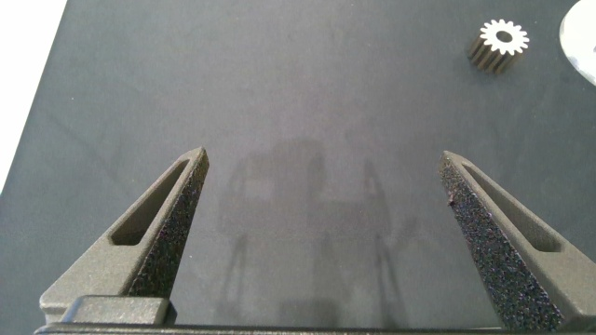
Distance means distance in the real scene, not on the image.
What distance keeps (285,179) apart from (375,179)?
7.4 centimetres

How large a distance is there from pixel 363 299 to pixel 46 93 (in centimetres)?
33.3

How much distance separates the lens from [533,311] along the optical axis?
0.239 feet

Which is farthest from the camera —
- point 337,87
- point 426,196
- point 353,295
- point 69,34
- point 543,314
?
point 69,34

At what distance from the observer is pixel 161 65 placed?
29.2 centimetres

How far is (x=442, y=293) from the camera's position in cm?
21.3

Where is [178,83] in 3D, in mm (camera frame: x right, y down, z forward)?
(-113, -79, 284)

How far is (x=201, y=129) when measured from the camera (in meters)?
0.265

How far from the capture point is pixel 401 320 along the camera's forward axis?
20.7cm

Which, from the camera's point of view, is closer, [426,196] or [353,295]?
[353,295]

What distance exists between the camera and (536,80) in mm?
282

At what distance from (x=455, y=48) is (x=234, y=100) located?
222mm

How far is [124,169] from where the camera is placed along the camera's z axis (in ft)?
0.823

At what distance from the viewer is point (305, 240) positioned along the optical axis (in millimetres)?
229

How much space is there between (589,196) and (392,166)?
0.518 ft

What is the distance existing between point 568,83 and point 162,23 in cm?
40.2

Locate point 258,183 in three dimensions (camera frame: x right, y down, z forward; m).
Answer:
(-0.032, 0.014, 0.246)

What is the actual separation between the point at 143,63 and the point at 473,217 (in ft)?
1.009

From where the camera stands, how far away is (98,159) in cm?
25.5

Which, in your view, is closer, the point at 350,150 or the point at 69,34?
the point at 350,150

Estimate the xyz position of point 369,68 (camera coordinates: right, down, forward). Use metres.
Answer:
(0.068, -0.095, 0.289)

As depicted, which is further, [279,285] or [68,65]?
[68,65]

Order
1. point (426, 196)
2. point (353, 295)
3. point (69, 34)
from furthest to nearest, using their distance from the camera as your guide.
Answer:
point (69, 34)
point (426, 196)
point (353, 295)
